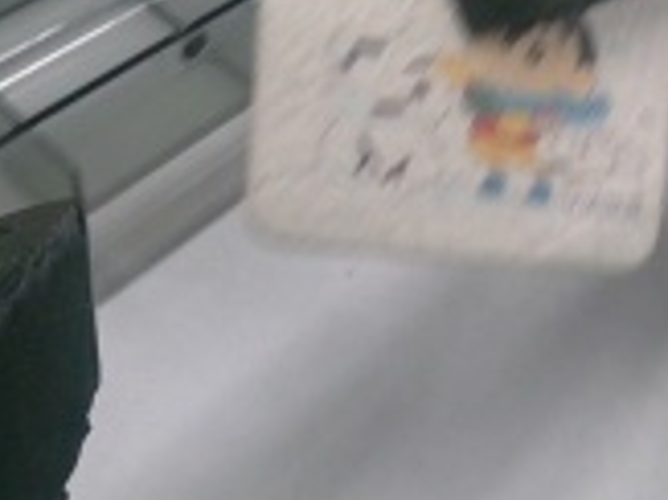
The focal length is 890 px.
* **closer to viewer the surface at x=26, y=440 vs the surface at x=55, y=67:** surface at x=26, y=440
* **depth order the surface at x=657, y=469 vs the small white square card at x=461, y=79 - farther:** surface at x=657, y=469
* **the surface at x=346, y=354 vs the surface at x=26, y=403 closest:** surface at x=26, y=403
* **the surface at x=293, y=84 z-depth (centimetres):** 11.4
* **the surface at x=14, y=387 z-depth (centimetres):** 7.8
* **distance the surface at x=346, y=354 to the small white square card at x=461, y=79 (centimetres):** 8.1
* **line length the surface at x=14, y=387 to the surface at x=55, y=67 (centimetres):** 15.3
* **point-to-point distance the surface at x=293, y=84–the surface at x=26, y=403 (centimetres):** 5.3
